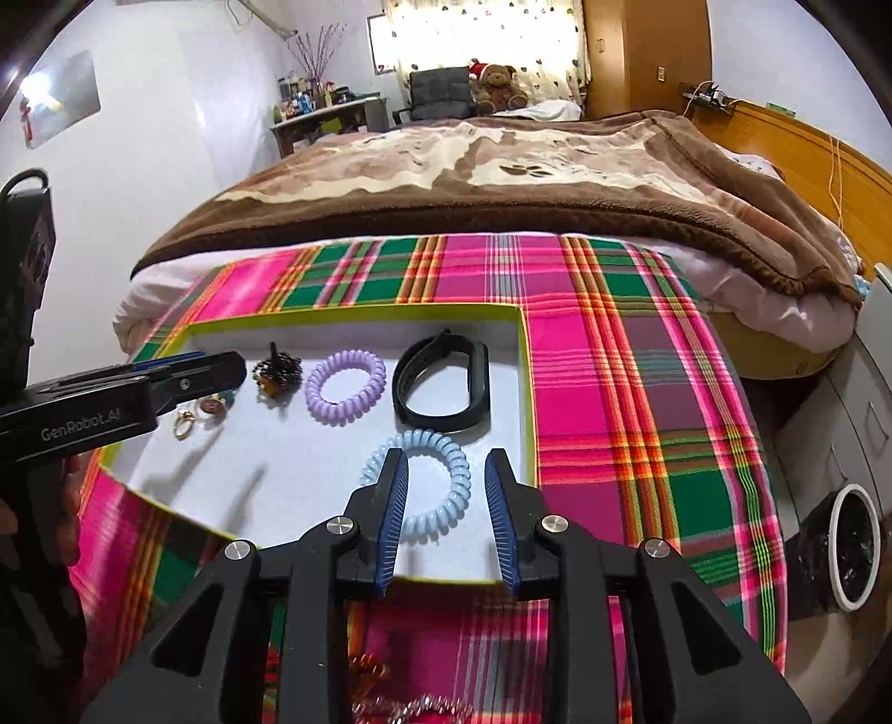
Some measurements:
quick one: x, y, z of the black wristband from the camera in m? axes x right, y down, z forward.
-0.003, -0.016, 0.207
